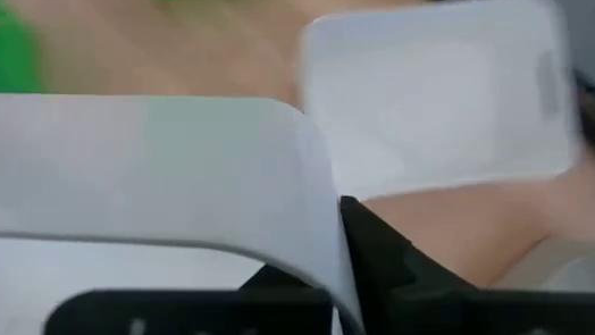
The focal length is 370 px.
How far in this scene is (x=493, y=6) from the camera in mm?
286

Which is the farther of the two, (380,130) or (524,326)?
(380,130)

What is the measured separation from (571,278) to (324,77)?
0.891 ft

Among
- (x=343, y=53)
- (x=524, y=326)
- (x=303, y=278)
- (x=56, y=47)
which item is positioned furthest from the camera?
(x=56, y=47)

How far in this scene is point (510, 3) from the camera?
11.25 inches

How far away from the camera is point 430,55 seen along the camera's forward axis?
29.1cm

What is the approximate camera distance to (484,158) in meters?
0.29

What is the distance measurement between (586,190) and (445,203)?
14.7cm

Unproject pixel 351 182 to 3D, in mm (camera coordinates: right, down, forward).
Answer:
(43, 12, 293)

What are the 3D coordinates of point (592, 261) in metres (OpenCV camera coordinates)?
(0.247, 0.079, 0.304)

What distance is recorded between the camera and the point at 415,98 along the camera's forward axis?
294mm

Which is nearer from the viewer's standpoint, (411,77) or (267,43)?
(411,77)

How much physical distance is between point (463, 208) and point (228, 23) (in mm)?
301

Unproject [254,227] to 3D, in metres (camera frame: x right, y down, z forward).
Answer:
(-0.008, 0.012, 0.071)

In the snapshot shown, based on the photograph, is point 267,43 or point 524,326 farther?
point 267,43

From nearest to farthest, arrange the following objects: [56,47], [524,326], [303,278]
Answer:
[524,326] < [303,278] < [56,47]

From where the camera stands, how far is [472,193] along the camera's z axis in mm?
367

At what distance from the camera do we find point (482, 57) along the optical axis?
290 mm

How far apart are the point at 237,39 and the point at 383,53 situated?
15.3 cm

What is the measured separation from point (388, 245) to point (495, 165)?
260mm

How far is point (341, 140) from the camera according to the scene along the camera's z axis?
29.2 centimetres

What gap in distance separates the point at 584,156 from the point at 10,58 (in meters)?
0.58

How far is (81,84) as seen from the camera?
352mm
